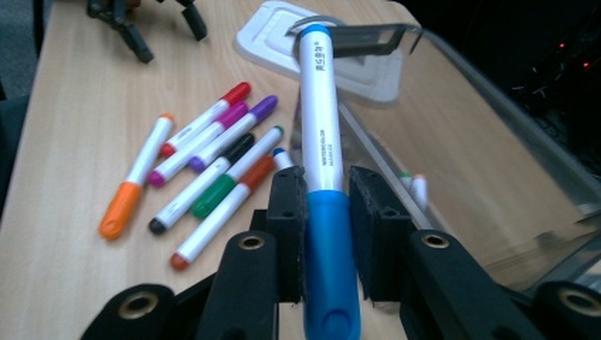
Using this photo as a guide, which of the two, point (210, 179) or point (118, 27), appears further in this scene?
point (118, 27)

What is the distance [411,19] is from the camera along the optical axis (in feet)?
2.02

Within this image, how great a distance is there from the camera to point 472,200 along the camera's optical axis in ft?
1.03

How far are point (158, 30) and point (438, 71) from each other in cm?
35.2

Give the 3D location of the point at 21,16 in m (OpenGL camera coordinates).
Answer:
(-1.168, 0.647, -1.292)

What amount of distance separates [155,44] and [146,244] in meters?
0.27

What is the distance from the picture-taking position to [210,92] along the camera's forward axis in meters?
0.36

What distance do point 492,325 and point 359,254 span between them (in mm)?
44

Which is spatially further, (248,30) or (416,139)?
(248,30)

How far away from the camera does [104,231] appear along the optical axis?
231 mm

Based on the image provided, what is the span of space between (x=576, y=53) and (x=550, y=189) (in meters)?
1.85

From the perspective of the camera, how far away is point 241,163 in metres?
0.29

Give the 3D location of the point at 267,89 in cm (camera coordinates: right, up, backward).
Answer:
(-4.1, 10.1, -38.8)

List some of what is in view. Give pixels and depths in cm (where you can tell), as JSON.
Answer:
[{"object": "white bin lid", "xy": [284, 36], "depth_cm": 45.3}, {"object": "light-blue marker", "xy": [322, 135], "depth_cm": 14.7}, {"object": "clear plastic bin", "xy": [496, 135]}]

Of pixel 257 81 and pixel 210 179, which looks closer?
pixel 210 179

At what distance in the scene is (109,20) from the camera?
13.16 inches

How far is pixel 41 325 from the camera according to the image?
0.659 feet

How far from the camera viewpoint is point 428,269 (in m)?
0.06
